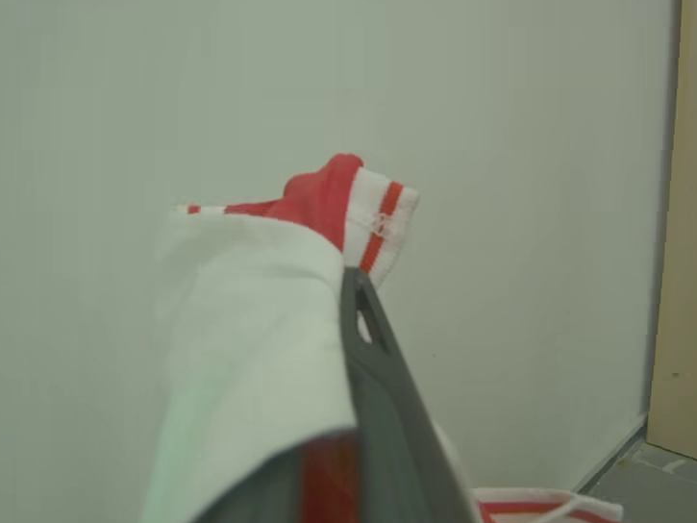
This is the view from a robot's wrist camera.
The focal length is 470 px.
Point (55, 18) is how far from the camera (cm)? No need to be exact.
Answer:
About 32 centimeters.
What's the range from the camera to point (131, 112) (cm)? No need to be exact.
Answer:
About 36 centimeters.
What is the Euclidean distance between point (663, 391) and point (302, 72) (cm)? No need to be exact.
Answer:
About 109 centimeters.
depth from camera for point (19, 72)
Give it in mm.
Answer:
About 312 millimeters.
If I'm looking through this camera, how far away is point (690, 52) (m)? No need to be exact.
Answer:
About 0.91 meters.
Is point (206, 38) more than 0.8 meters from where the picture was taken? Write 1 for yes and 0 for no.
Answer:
0
